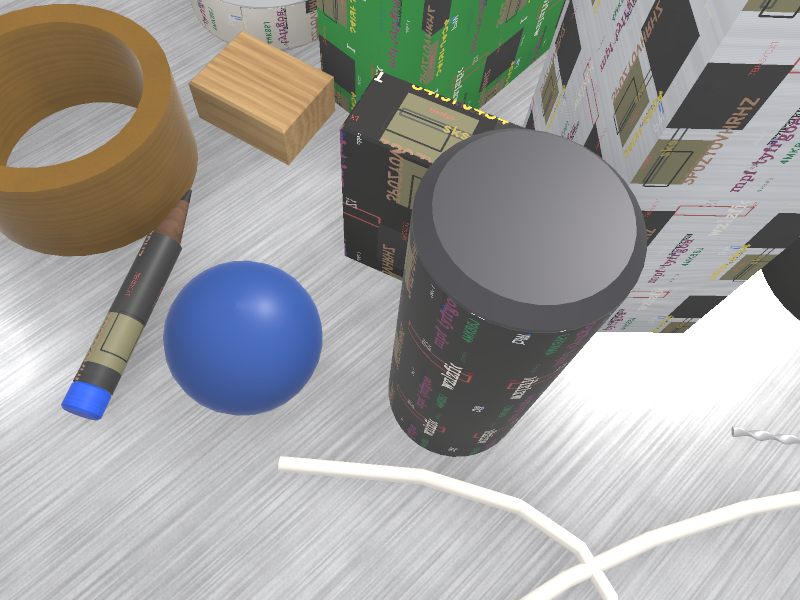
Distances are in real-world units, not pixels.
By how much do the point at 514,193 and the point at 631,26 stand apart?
73 mm

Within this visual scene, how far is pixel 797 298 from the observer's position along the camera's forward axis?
10.94 inches

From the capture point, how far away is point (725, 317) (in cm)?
28.2

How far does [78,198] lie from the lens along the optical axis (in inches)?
9.59

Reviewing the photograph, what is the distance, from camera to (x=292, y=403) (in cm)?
25.4

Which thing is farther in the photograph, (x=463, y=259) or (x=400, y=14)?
(x=400, y=14)

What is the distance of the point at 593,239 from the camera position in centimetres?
13.7

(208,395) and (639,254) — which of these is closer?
(639,254)

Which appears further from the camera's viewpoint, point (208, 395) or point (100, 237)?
point (100, 237)

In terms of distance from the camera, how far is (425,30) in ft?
0.781

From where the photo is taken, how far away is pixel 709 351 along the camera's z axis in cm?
27.5

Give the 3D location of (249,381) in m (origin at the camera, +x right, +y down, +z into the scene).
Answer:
(-0.050, 0.027, 0.211)

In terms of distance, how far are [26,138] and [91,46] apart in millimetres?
58

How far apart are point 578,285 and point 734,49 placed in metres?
0.060

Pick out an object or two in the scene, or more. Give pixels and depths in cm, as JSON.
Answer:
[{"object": "marker", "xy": [127, 317], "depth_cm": 25.0}, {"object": "ball", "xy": [242, 338], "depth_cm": 20.7}]

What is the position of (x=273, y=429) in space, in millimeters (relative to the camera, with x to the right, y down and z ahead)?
(-50, 51, 249)

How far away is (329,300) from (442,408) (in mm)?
97

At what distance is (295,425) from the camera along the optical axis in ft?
0.822
